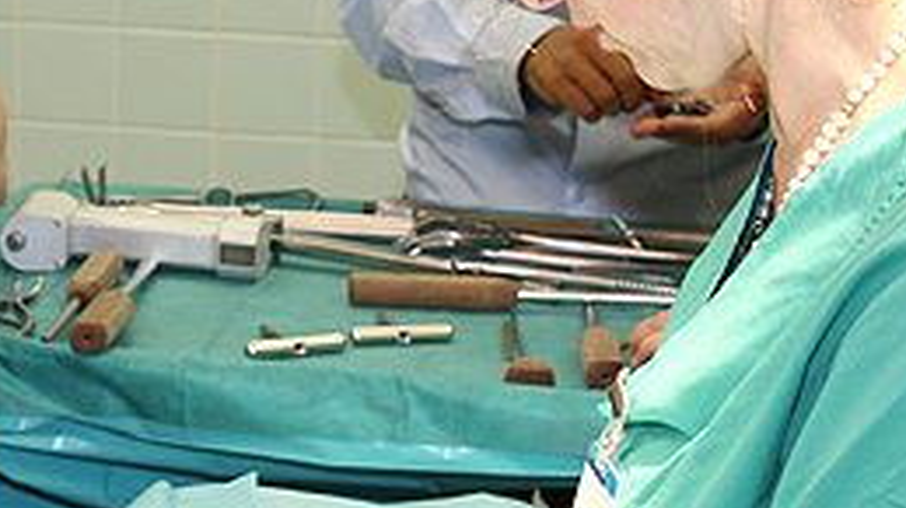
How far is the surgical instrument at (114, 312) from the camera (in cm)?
221.7
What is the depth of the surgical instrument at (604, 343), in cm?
215.2
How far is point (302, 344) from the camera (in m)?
2.221
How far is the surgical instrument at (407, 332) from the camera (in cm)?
227.2
